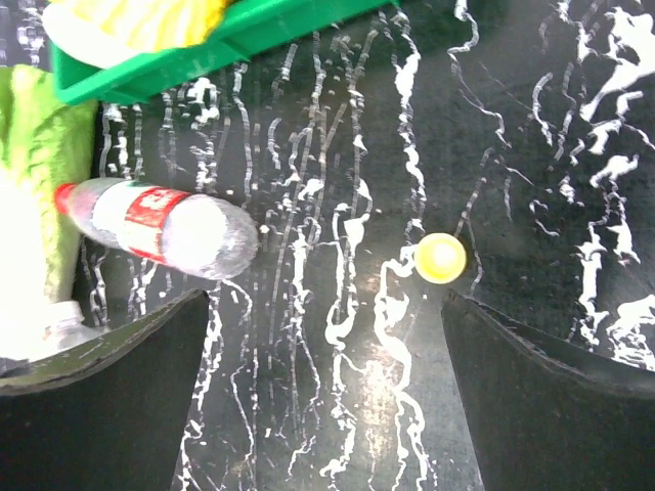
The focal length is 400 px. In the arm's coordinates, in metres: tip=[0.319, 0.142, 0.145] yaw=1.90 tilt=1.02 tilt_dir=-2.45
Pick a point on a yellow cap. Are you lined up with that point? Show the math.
Yellow cap: at (440, 255)
Going straight down, the gripper lands at: (427, 288)
Gap right in the image ≈ 0.012 m
Gap up in the image ≈ 0.021 m
Image right, in the arm's axes = (cos(yaw), sin(yaw)) = (cos(1.90), sin(1.90)) = (-0.323, 0.946)
Image up, in the arm's axes = (-sin(yaw), cos(yaw)) = (-0.946, -0.323)
Move = gap right * image right + gap up * image up = 0.012 * (-0.323, 0.946) + 0.021 * (-0.946, -0.323) = (-0.024, 0.005) m
Target = tip + move = (0.319, 0.142) + (-0.024, 0.005) = (0.295, 0.147) m
Length of the move = sqrt((-0.024)^2 + 0.005^2) = 0.025 m
Lined up (within 0.02 m)? 0.025 >= 0.02, so no
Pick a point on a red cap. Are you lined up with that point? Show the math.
Red cap: at (62, 191)
Going straight down, the gripper lands at: (427, 288)
Gap right in the image ≈ -0.331 m
Gap up in the image ≈ 0.088 m
Image right, in the arm's axes = (cos(yaw), sin(yaw)) = (cos(1.90), sin(1.90)) = (-0.323, 0.946)
Image up, in the arm's axes = (-sin(yaw), cos(yaw)) = (-0.946, -0.323)
Move = gap right * image right + gap up * image up = -0.331 * (-0.323, 0.946) + 0.088 * (-0.946, -0.323) = (0.024, -0.342) m
Target = tip + move = (0.319, 0.142) + (0.024, -0.342) = (0.343, -0.200) m
Length of the move = sqrt(0.024^2 + (-0.342)^2) = 0.343 m
Lined up (within 0.02 m)? 0.343 >= 0.02, so no
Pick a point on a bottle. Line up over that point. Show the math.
Bottle: at (197, 234)
Going straight down, the gripper lands at: (427, 288)
Gap right in the image ≈ -0.144 m
Gap up in the image ≈ 0.037 m
Image right, in the arm's axes = (cos(yaw), sin(yaw)) = (cos(1.90), sin(1.90)) = (-0.323, 0.946)
Image up, in the arm's axes = (-sin(yaw), cos(yaw)) = (-0.946, -0.323)
Move = gap right * image right + gap up * image up = -0.144 * (-0.323, 0.946) + 0.037 * (-0.946, -0.323) = (0.012, -0.148) m
Target = tip + move = (0.319, 0.142) + (0.012, -0.148) = (0.331, -0.006) m
Length of the move = sqrt(0.012^2 + (-0.148)^2) = 0.148 m
Lined up to begin with (within 0.02 m)? 0.148 >= 0.02, so no
